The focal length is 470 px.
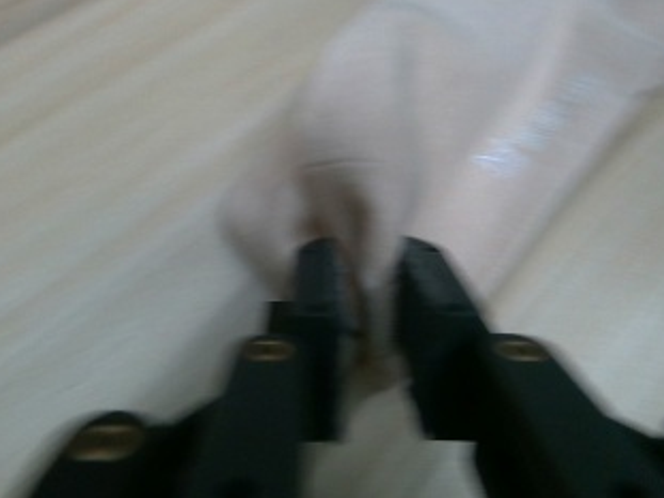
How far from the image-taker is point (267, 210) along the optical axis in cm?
11.7

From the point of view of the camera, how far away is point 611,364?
12.0 cm

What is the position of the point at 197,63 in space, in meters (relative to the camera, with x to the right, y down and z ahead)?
(-0.043, -0.059, 0.147)

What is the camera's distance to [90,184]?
128 mm

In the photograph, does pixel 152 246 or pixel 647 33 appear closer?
pixel 152 246

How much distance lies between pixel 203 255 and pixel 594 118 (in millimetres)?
129

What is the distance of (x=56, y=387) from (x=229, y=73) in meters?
0.102

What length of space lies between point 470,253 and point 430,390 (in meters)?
0.045

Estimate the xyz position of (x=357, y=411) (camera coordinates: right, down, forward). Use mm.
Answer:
(6, 38, 110)

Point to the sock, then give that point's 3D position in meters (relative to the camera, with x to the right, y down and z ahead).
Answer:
(468, 120), at (0.040, -0.037, 0.135)

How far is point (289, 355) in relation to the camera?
0.068 metres

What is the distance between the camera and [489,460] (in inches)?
2.62

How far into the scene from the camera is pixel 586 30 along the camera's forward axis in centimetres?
16.2

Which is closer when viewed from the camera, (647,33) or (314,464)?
(314,464)

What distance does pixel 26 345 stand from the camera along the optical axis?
0.110 meters

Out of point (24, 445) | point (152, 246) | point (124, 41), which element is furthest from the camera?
point (124, 41)

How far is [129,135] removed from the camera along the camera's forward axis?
0.442 ft

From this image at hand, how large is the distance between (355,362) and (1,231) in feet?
0.326
